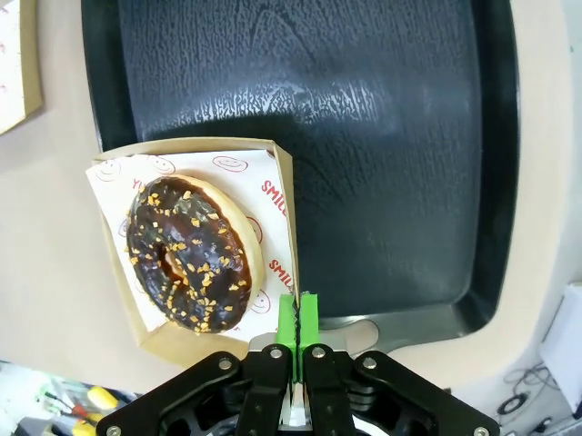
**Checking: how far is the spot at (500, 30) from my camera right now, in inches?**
6.3 inches

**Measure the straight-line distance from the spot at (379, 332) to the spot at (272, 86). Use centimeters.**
20.9 centimeters

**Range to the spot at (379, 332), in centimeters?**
26.1 centimeters

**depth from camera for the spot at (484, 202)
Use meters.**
0.221 meters

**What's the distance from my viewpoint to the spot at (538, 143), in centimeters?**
20.4 centimeters

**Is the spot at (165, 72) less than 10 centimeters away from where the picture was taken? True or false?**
False

